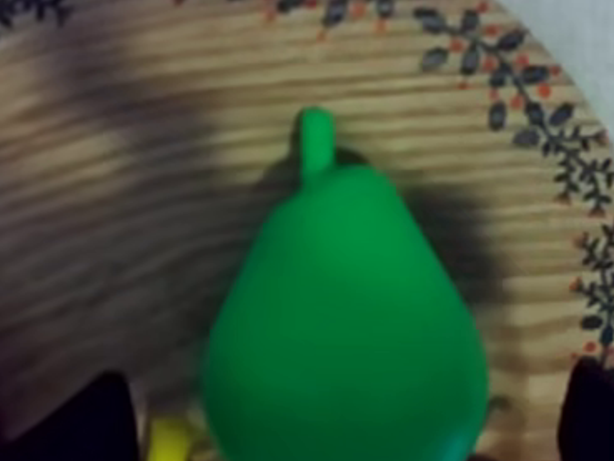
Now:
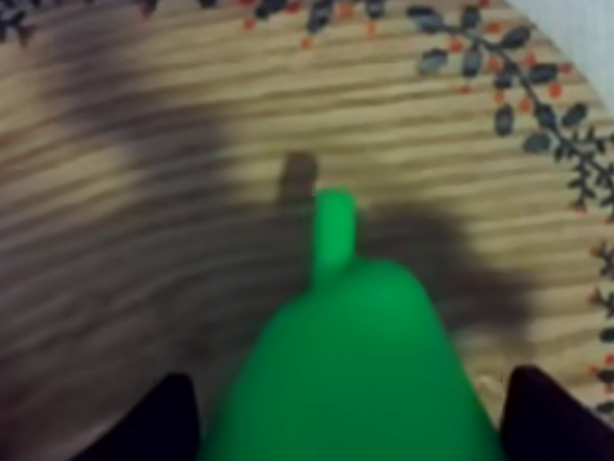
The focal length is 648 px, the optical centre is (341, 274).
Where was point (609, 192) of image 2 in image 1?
[592, 187]
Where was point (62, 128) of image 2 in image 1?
[88, 105]
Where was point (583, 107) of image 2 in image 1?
[569, 107]
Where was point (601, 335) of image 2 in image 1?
[582, 322]
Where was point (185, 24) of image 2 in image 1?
[211, 13]
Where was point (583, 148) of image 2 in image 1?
[568, 145]
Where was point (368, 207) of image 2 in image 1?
hidden
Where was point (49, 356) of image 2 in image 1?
[61, 323]
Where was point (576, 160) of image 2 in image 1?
[562, 156]
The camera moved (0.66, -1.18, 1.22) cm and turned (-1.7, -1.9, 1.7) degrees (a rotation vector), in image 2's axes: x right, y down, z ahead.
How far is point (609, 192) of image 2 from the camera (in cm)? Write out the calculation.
In image 1: (592, 187)
Lens distortion: too large to triangulate
Estimated depth ≈ 17.6 cm
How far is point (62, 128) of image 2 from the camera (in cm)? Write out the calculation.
In image 1: (88, 105)
Lens distortion: too large to triangulate
Estimated depth ≈ 14.7 cm
